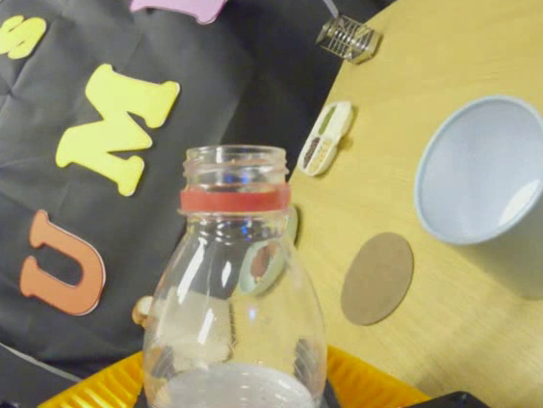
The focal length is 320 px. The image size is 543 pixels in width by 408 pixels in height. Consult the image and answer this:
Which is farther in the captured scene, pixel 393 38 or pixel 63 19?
pixel 63 19

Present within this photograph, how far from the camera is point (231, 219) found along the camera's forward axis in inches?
3.34

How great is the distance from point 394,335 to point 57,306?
97.4 centimetres

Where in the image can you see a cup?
(496, 177)

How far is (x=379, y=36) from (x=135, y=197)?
75.5cm

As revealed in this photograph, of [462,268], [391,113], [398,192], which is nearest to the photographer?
[462,268]

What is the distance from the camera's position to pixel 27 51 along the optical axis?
0.688 m

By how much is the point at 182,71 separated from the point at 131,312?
0.784m

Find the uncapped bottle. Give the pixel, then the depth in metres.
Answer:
(233, 317), 0.080 metres

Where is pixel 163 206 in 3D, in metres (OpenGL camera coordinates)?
(-0.277, -0.006, -0.778)

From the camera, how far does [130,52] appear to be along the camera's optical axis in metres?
0.733

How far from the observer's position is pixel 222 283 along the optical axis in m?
0.082

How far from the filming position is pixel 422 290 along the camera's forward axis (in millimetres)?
209

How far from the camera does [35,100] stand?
28.00 inches

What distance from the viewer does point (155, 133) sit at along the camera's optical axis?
0.758 metres

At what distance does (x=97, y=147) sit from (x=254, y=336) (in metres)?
0.842

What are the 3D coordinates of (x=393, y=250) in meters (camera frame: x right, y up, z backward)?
(0.110, -0.045, -0.265)

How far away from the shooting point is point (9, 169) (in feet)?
2.360

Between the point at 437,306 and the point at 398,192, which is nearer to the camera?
the point at 437,306
